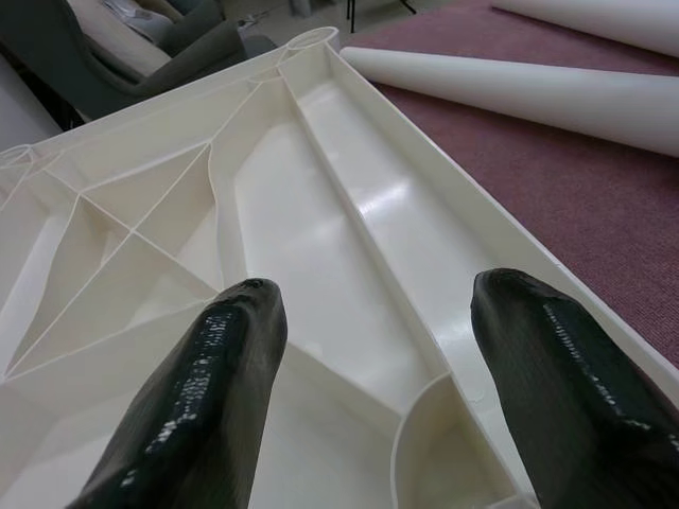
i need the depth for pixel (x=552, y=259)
136 mm, roughly.
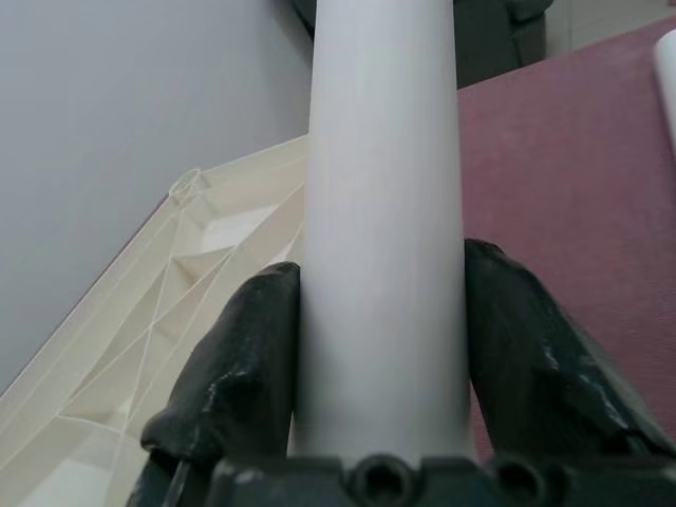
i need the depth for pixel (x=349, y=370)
76 mm, roughly.
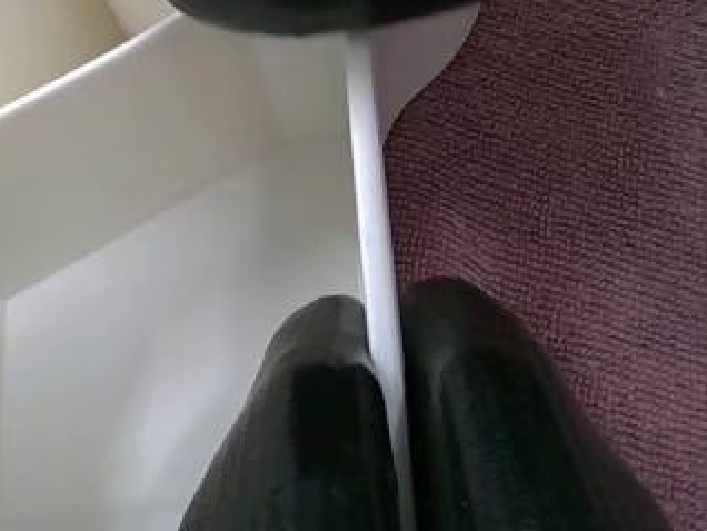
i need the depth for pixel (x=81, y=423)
141 mm, roughly.
